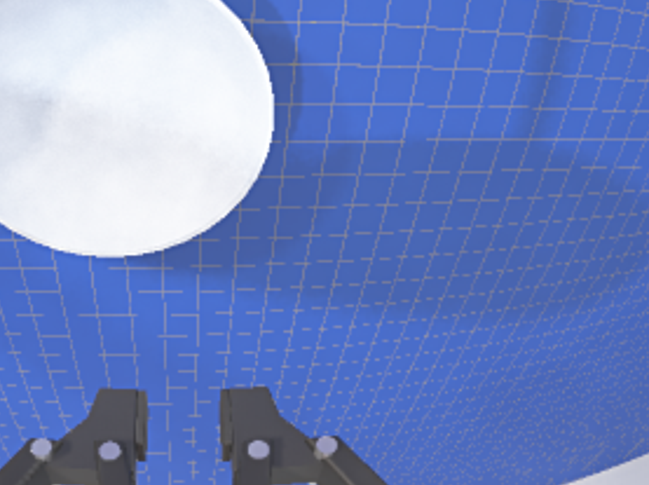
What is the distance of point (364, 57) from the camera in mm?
258

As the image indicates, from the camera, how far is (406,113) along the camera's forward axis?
0.285m

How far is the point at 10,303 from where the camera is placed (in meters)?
0.310

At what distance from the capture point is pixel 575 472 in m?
0.788

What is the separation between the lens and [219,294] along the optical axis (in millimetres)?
340

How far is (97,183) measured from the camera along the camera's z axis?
0.259 metres

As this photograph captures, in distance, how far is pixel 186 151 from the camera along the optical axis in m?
0.259

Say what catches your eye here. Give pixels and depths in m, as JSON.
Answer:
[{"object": "bowl", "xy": [101, 106], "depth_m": 0.237}]

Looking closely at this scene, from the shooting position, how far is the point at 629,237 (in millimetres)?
412
